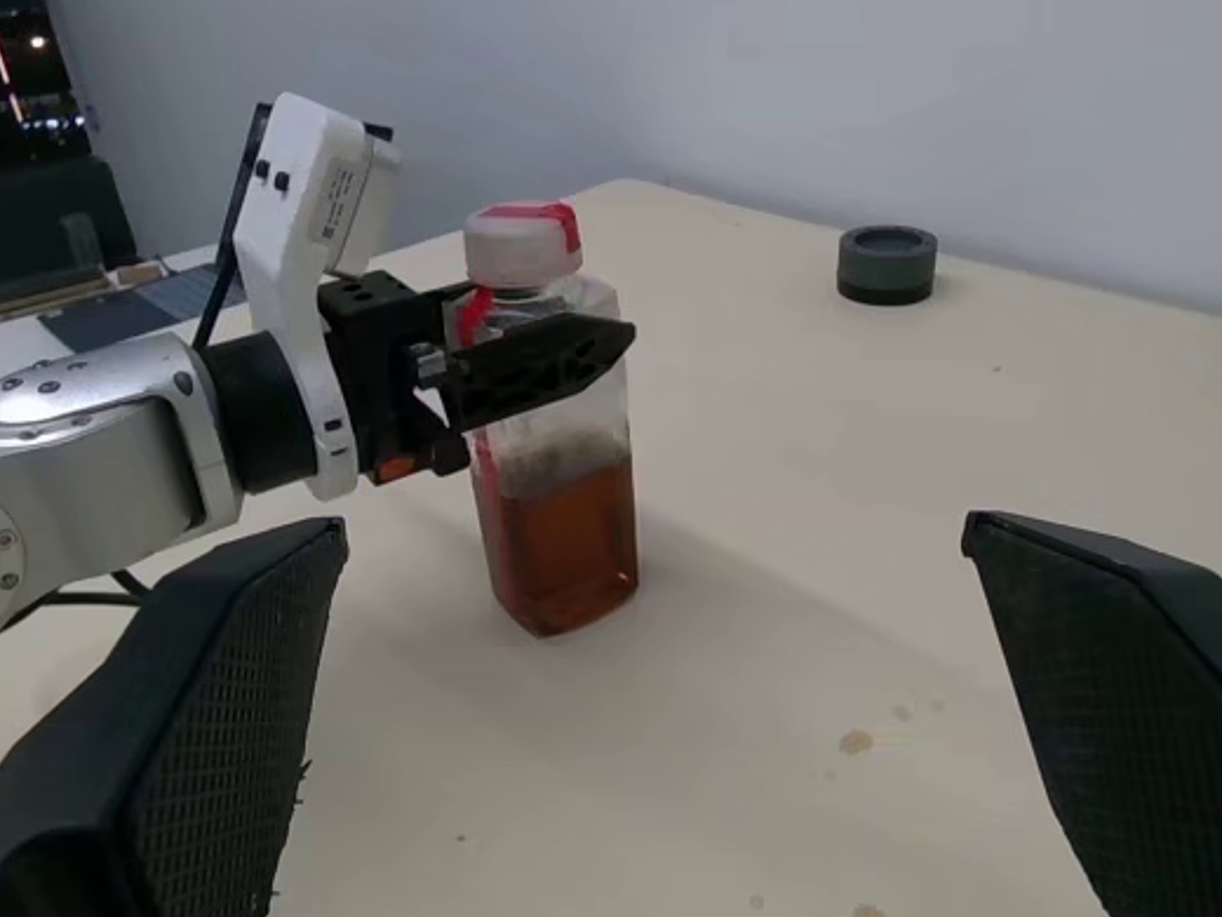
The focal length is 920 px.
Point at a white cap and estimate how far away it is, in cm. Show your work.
Pixel: (525, 241)
Endpoints: (466, 245), (579, 245)
Size in the image = 579 − 466 = 113 px
Real size ≈ 3.5 cm
Distance = focal length × real size ÷ size in the image = 920 × 3.5 ÷ 113 = 28.5 cm
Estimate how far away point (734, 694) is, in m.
0.33
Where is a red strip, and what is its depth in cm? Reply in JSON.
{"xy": [562, 212], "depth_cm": 29.0}
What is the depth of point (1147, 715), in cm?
7.2
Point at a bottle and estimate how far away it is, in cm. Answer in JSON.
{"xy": [553, 469], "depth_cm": 32.0}
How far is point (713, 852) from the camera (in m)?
0.27
